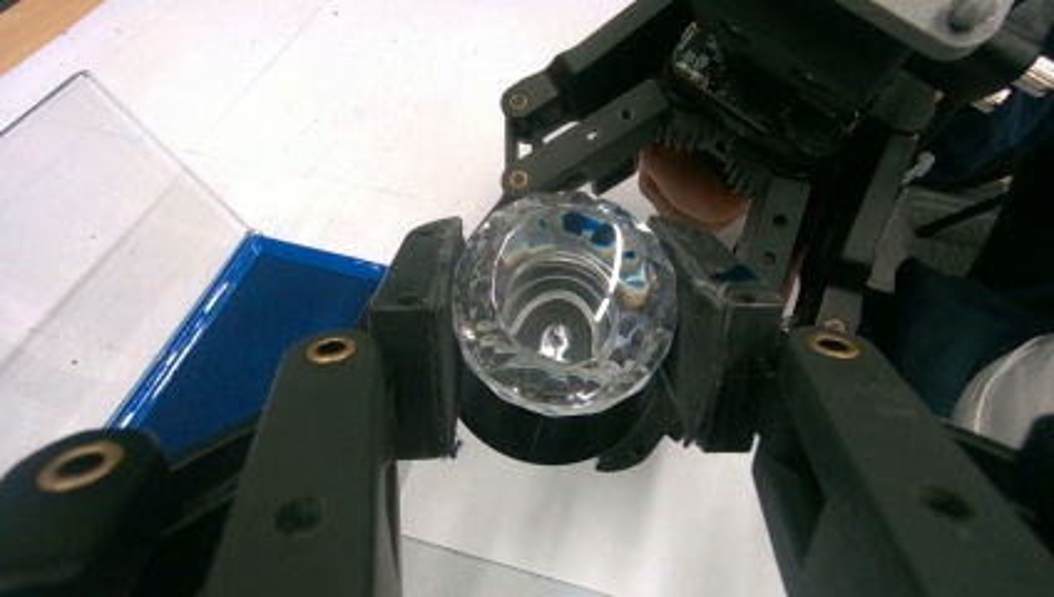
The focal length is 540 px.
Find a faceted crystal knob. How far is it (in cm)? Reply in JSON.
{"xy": [565, 292], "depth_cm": 10.1}
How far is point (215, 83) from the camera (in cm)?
33.6
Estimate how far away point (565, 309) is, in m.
0.100
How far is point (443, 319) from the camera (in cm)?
8.5
